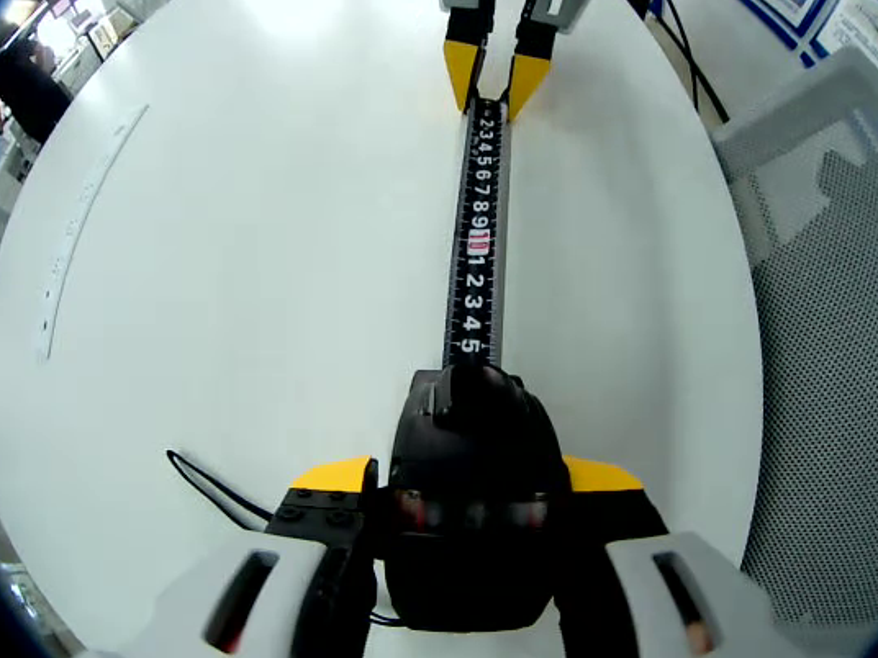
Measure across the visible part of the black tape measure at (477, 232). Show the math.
Physical size ≈ 2.3 cm
Endpoints: (455, 231), (503, 235)
Size in the image = sqrt((503 - 455)^2 + (235 - 231)^2) = 48 px
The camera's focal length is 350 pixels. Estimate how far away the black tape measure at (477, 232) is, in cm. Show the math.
Depth = focal length * physical size / size in the image = 350 * 2.3 / 48 = 16.8 cm
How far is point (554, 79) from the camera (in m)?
0.221
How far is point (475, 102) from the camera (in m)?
0.190
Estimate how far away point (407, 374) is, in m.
0.149
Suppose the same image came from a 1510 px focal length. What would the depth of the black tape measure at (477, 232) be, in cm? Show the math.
Depth = focal length * physical size / size in the image = 1510 * 2.3 / 48 = 72.4 cm
